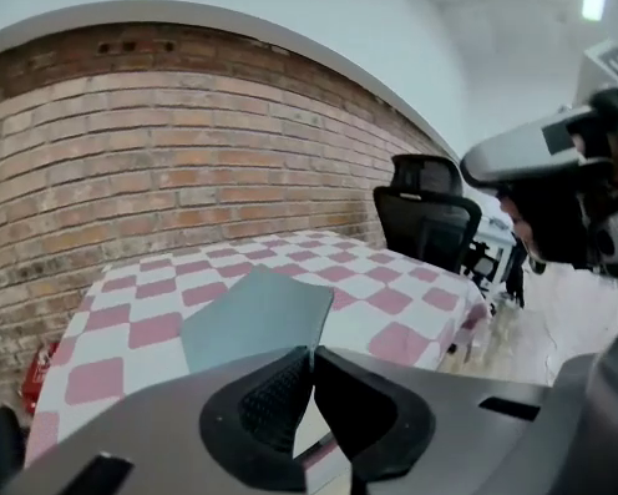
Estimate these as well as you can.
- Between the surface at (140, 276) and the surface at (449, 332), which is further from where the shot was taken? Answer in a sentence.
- I think the surface at (140, 276).
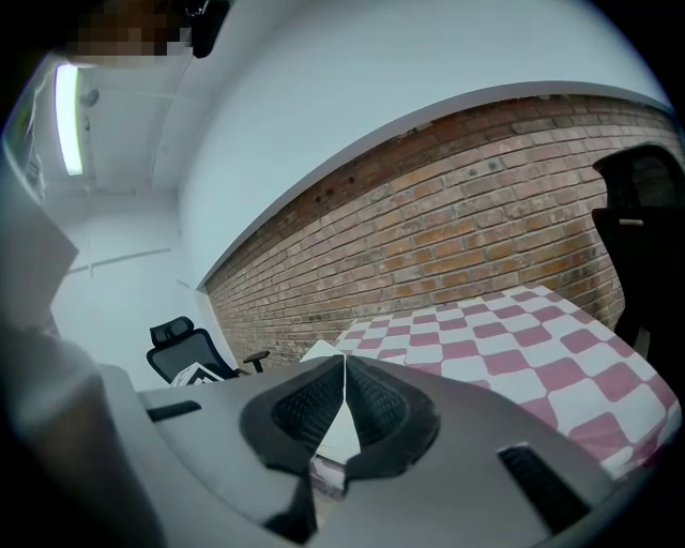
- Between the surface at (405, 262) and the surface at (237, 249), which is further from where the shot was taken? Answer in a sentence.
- I think the surface at (237, 249).
